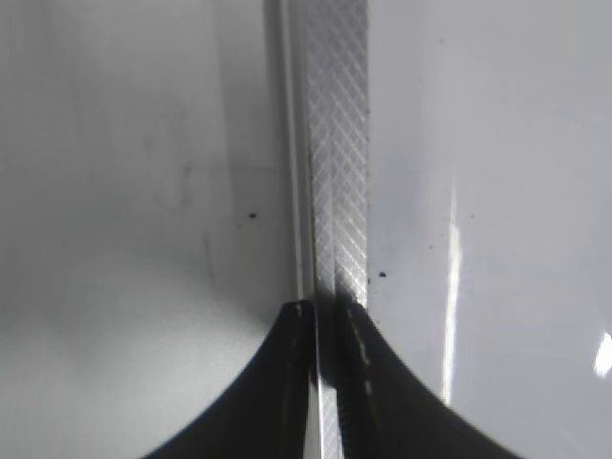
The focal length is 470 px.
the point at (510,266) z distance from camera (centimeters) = 14.1
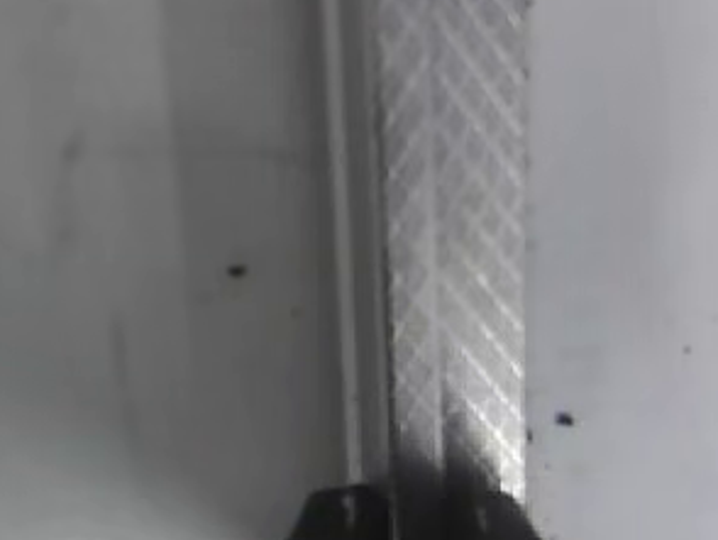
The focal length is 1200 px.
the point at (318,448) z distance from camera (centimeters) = 12.2
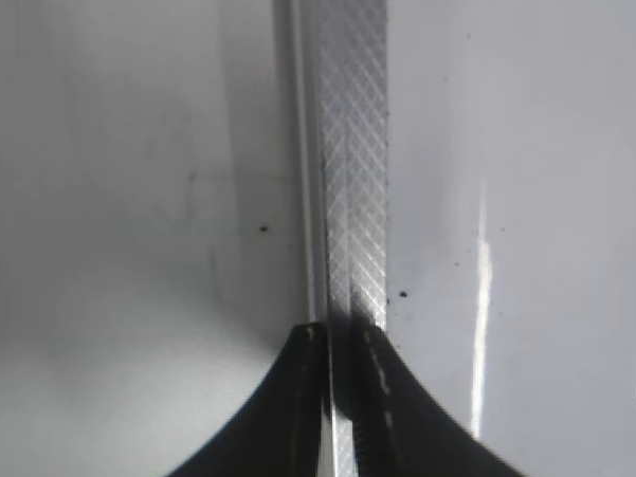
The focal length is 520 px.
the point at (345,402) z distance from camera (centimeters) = 12.6
